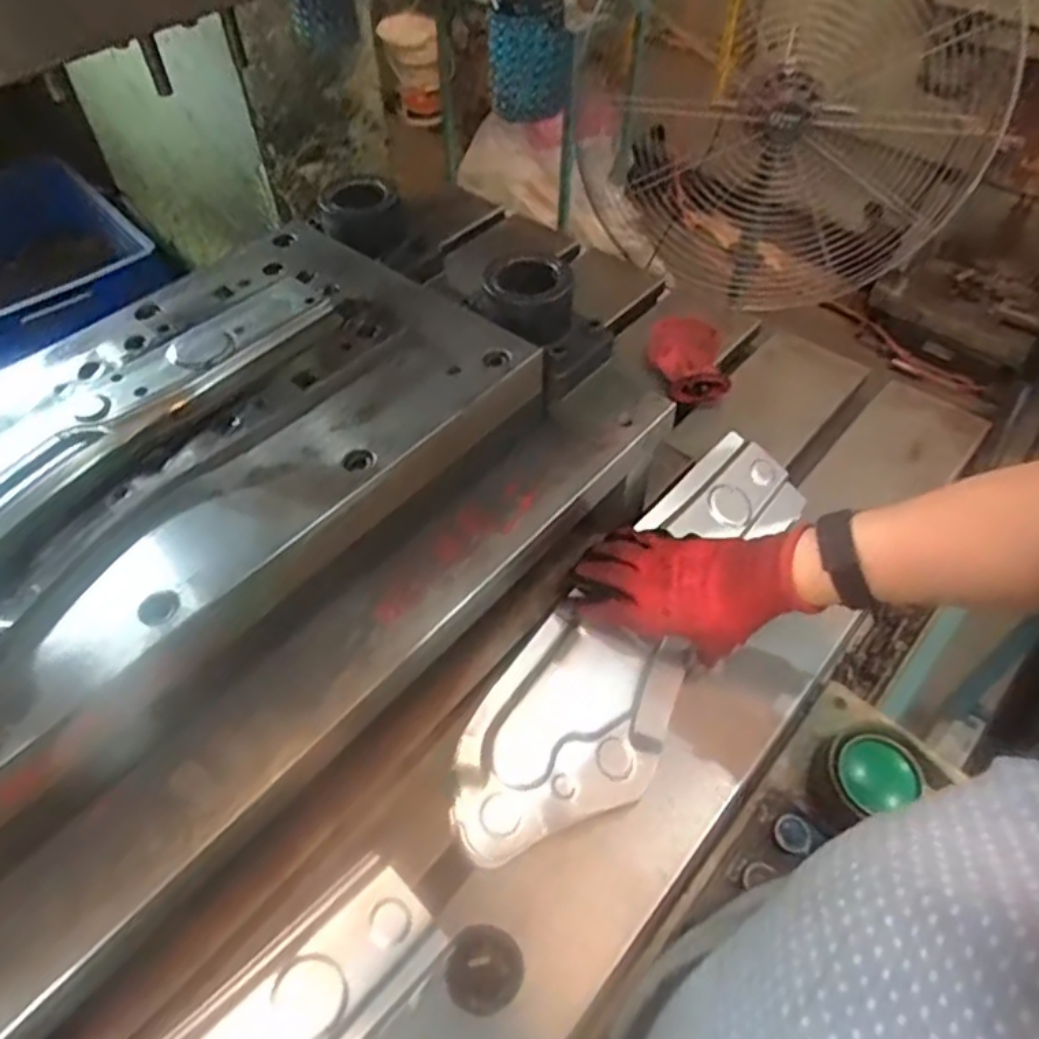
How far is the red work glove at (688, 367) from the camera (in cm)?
86.7
